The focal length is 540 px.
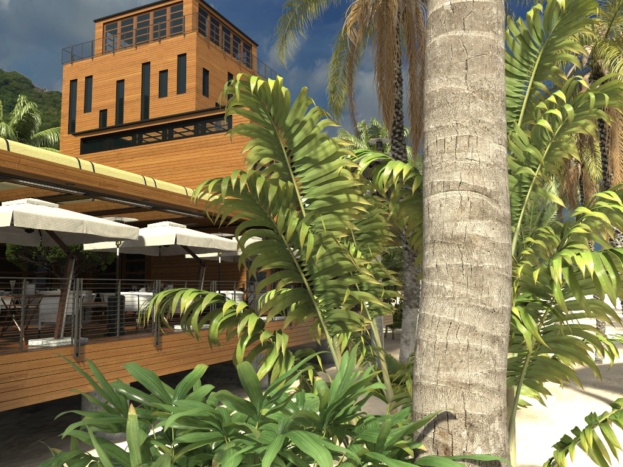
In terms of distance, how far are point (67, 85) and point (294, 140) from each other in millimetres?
34427

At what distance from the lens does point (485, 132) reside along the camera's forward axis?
95.1 inches

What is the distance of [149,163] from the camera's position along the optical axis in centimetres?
1973

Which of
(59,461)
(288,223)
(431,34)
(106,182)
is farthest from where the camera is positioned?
(106,182)

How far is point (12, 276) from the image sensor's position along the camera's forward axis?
17.7 m

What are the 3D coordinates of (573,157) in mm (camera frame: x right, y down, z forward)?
(9640, -2409, 19855)

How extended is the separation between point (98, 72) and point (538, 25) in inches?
1292

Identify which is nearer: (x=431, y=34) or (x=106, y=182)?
(x=431, y=34)

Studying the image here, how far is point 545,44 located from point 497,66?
6.80 feet

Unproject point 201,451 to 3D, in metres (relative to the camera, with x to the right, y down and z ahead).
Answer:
(-0.59, 1.22, 2.89)

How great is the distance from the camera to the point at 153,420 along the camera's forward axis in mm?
2575

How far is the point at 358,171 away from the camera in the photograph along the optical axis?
3741 millimetres

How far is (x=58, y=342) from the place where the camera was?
780 centimetres

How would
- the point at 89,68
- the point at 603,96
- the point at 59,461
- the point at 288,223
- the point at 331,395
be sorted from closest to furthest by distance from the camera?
the point at 59,461 → the point at 331,395 → the point at 288,223 → the point at 603,96 → the point at 89,68

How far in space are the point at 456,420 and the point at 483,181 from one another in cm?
102

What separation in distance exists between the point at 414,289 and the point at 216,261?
26.4 ft

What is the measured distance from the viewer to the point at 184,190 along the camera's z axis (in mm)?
15730

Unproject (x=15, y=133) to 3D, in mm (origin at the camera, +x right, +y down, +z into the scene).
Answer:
(-19799, -6005, 36083)

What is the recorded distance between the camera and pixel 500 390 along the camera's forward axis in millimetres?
2298

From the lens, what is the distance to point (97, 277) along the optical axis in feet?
66.1

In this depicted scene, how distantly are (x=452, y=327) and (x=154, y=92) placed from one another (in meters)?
30.9

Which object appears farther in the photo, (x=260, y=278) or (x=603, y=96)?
(x=260, y=278)

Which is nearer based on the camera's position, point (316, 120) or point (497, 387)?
point (497, 387)
